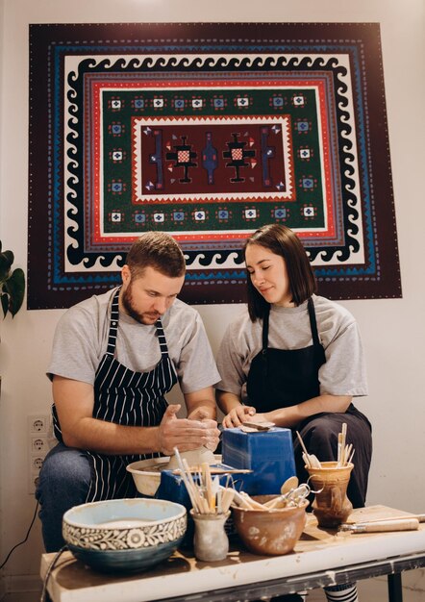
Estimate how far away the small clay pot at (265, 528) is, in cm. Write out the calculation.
Opposite edges: (233, 521), (306, 521)
Real size: about 16.0 cm
Size in pixels = 306 - 233 = 73 px
Focal length: about 570 px
Distance from the camera = focal length * real size / size in pixels = 570 * 16.0 / 73 = 124.9 cm
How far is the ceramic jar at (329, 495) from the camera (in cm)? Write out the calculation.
Opposite edges: (329, 461), (329, 529)
Real size: about 17.5 cm
Size in pixels = 529 - 461 = 68 px
Distance from the camera = focal length * real size / size in pixels = 570 * 17.5 / 68 = 146.7 cm
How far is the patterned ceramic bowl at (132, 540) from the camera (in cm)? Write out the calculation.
Opposite edges: (63, 539), (186, 530)
Real size: about 24.7 cm
Size in pixels = sqrt((186 - 63)^2 + (539 - 530)^2) = 123 px
Distance from the camera = focal length * real size / size in pixels = 570 * 24.7 / 123 = 114.5 cm
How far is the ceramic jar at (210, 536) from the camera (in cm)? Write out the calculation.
Opposite edges: (210, 513), (210, 562)
Real size: about 10.7 cm
Size in pixels = 562 - 513 = 49 px
Distance from the camera = focal length * real size / size in pixels = 570 * 10.7 / 49 = 124.5 cm
